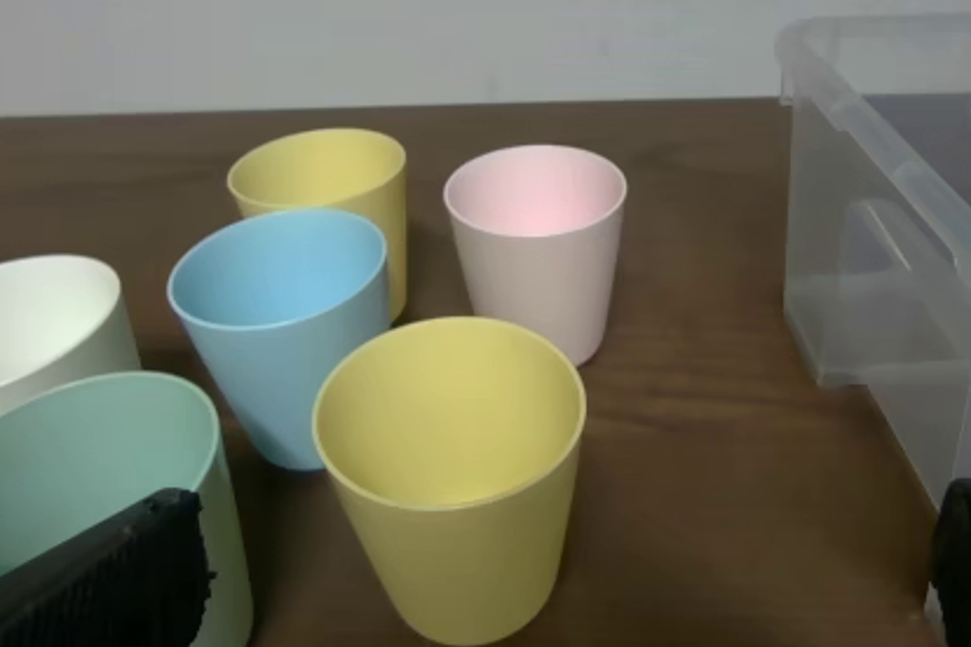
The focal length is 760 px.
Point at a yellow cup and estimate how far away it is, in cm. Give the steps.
Location: (451, 402)
Edges: (410, 327), (536, 610)
Apparent span = √((536 − 410)² + (610 − 327)²) = 310 px
Real span ≈ 9.7 cm
Distance = focal length × real span ÷ apparent span = 760 × 9.7 ÷ 310 = 23.8 cm
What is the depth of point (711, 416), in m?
0.321
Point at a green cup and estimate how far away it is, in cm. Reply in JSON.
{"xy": [113, 439], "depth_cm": 23.2}
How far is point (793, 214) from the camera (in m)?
0.327
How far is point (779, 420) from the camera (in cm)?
31.8
